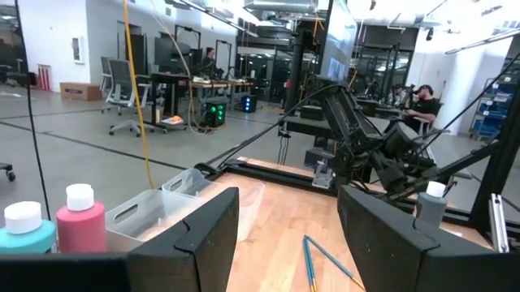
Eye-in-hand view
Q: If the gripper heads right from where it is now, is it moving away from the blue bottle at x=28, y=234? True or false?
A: True
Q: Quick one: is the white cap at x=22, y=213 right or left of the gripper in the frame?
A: left
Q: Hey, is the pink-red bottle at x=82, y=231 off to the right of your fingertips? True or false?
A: False
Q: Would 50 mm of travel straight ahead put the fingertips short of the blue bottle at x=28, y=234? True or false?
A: True
